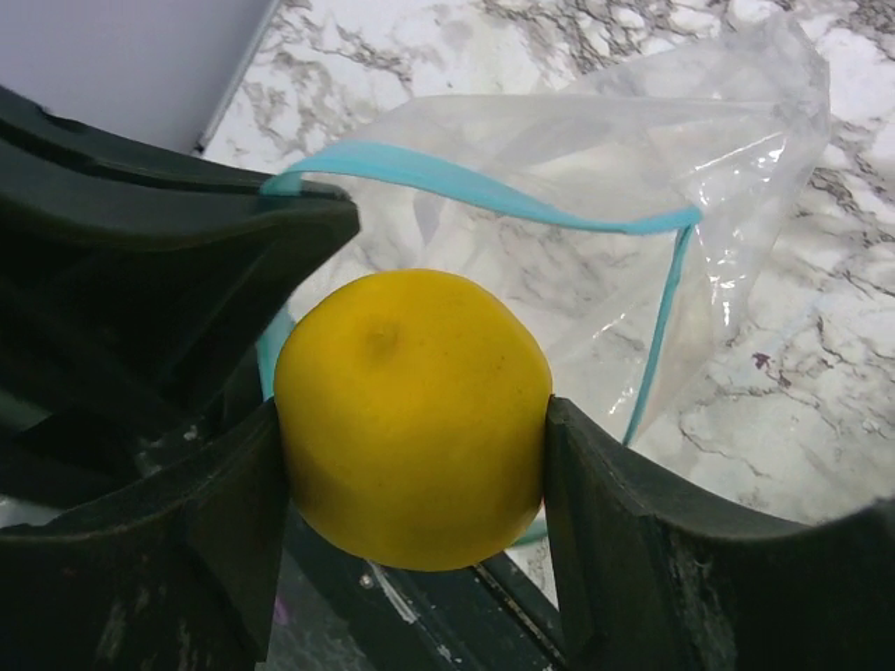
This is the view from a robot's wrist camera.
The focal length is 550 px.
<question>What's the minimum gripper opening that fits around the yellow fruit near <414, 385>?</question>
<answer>6.1 centimetres</answer>
